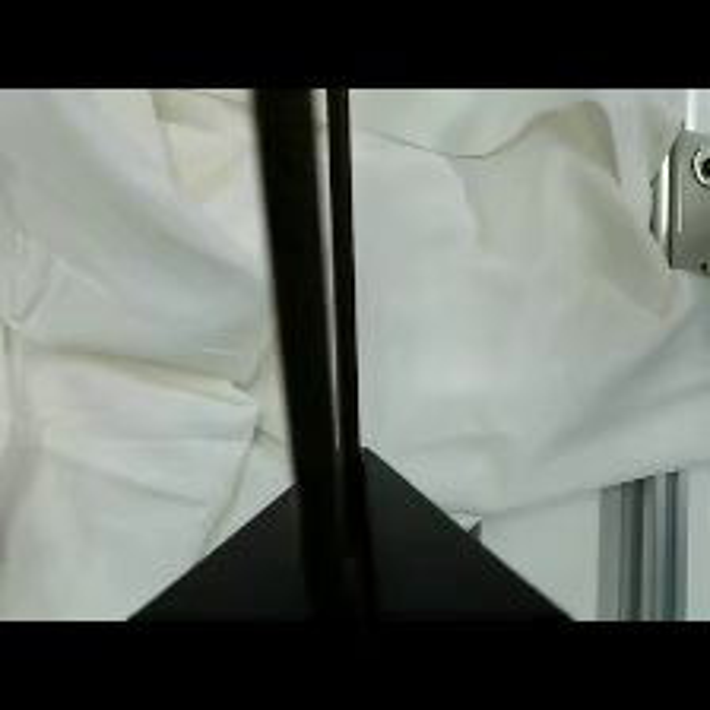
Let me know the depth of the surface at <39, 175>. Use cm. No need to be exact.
24 cm
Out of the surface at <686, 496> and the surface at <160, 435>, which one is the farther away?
The surface at <686, 496>
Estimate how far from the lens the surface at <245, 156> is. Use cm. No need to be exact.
27 cm
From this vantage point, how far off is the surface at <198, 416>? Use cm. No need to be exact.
26 cm
